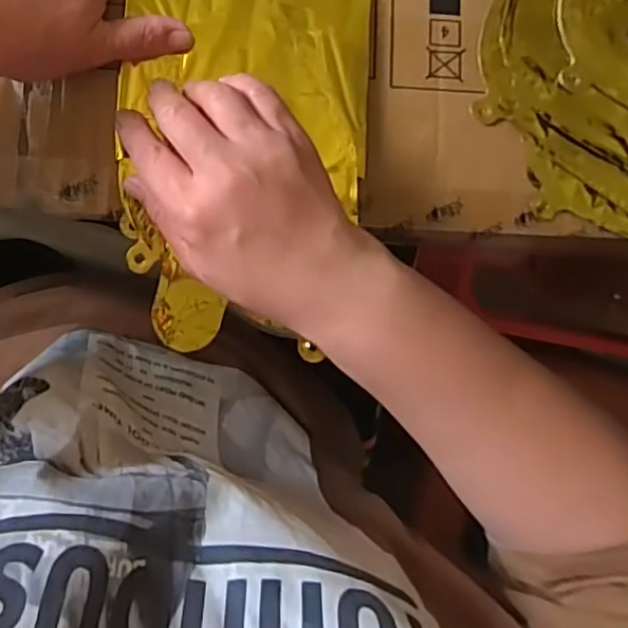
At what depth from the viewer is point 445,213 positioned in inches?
14.66

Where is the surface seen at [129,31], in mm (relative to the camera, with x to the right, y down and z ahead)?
(-92, -143, 280)

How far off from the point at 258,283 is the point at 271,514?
0.091 meters

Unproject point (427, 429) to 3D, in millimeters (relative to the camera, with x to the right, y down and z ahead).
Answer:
(47, 46, 327)

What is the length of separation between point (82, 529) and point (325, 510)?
16.0cm

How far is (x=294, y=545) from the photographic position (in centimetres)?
27.2

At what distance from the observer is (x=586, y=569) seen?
335 mm

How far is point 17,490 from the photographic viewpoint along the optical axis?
0.777 ft

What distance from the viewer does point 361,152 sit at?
0.339 m

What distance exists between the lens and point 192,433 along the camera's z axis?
0.369 metres

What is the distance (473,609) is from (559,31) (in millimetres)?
299

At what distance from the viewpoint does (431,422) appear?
32.3cm

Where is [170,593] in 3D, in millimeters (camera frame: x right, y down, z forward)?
(-54, 93, 243)

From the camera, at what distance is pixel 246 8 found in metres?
0.312

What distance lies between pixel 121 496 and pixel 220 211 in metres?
0.117

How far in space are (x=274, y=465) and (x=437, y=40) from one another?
0.262 meters

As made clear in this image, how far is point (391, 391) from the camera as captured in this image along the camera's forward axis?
1.012 feet
